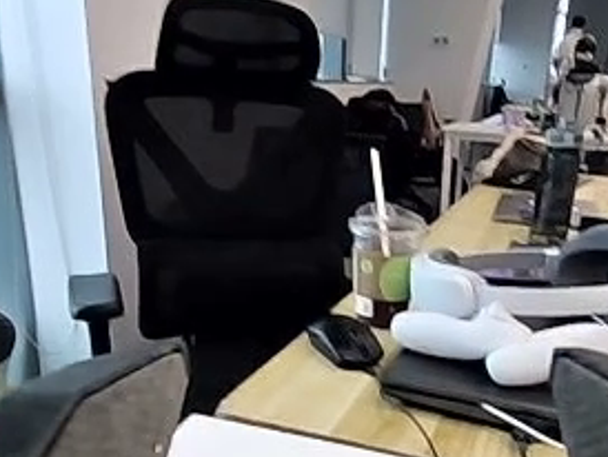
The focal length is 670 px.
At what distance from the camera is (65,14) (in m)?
1.50

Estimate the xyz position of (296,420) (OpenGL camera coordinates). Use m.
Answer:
(-0.008, -0.164, -0.564)

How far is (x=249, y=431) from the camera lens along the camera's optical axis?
0.52 m

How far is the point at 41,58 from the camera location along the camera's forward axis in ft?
5.06

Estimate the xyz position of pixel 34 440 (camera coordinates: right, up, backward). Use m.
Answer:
(-0.026, -0.021, -0.065)

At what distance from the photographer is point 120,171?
1103 millimetres

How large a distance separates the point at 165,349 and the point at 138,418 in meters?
0.01

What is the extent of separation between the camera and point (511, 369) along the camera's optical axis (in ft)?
1.84

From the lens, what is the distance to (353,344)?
68.8 cm

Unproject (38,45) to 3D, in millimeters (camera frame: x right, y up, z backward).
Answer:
(-536, 361, -1536)

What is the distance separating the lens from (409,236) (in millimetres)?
780

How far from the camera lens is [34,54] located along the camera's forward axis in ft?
5.07

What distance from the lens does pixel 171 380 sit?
9.3 cm
